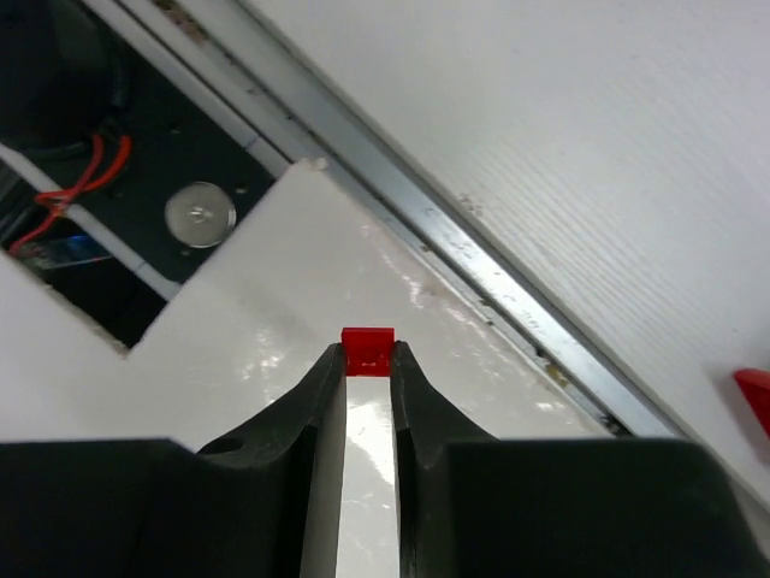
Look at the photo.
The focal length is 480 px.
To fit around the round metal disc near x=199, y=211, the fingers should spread 3.2cm.
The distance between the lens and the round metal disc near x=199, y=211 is 22.2cm.
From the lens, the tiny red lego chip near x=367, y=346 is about 14.6cm away.
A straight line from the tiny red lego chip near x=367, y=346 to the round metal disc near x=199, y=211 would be 12.5cm long.
